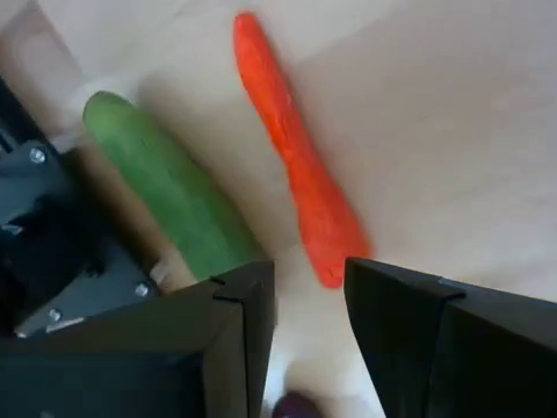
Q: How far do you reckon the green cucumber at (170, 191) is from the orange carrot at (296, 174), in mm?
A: approximately 69 mm
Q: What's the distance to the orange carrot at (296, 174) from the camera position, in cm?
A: approximately 19.6 cm
